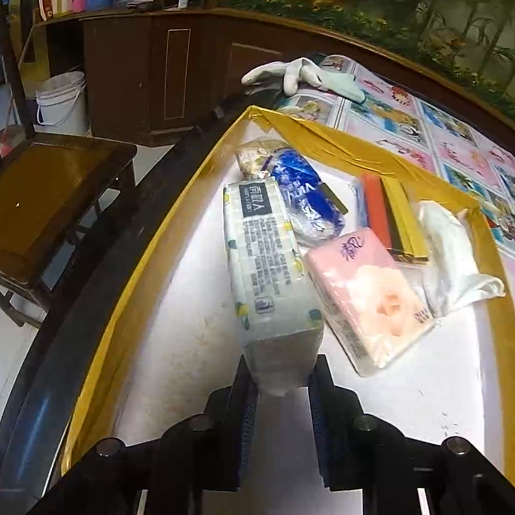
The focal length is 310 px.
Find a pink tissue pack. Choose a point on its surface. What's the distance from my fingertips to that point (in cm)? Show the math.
Where the fingertips would meet: at (281, 365), depth ~ 13.1 cm
Pink tissue pack: at (376, 314), depth ~ 15.7 cm
Ahead = object depth - fingertip depth = 15.7 - 13.1 = 2.6 cm
Right of the fingertips ~ 5.0 cm
Down from the fingertips ~ -1.9 cm
Total distance = sqrt(ahead**2 + right**2 + down**2) = sqrt(2.6**2 + 5.0**2 + (-1.9)**2) = 5.9 cm
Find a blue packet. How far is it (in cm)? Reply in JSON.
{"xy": [317, 221], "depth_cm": 18.7}
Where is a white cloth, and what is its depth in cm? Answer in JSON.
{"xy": [453, 282], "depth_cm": 20.1}
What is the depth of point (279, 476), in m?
0.12
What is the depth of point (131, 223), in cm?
18.7
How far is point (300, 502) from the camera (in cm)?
11.9
